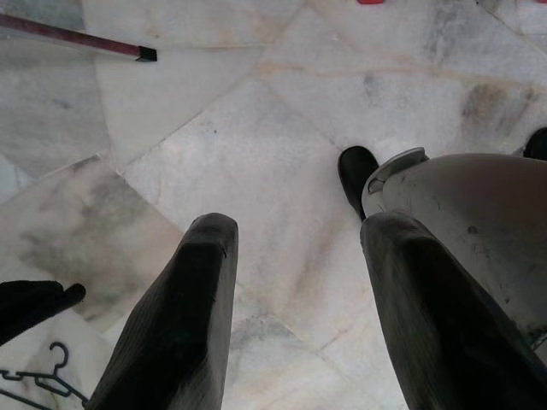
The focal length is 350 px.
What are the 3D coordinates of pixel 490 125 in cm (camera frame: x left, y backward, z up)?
(-35.4, -57.9, 14.3)

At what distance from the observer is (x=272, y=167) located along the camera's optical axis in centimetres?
62.3

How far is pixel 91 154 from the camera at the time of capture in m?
0.659

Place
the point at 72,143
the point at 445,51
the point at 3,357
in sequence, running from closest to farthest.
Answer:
the point at 445,51 < the point at 72,143 < the point at 3,357

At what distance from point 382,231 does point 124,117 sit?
658mm

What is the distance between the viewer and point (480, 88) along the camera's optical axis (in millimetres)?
573

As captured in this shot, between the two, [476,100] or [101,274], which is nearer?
[476,100]

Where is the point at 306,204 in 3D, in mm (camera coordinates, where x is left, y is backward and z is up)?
(-49, -626, 10)

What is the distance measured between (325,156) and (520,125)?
12.81 inches

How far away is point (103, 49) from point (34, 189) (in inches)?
13.30

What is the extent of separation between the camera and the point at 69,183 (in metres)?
0.677

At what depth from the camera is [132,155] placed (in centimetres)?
64.8

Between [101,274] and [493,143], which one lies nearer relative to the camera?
[493,143]

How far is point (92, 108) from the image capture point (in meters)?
0.644

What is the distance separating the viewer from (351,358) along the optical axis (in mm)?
657

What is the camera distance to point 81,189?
675mm

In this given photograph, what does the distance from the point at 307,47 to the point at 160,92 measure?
0.898 feet

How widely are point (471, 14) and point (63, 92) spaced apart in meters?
0.732

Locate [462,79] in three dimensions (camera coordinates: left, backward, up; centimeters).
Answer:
(-30.5, -57.3, 22.0)

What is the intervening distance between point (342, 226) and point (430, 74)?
0.297 meters

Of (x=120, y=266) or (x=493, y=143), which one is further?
(x=120, y=266)

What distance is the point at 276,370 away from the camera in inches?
26.83

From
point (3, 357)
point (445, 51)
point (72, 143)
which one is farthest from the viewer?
point (3, 357)
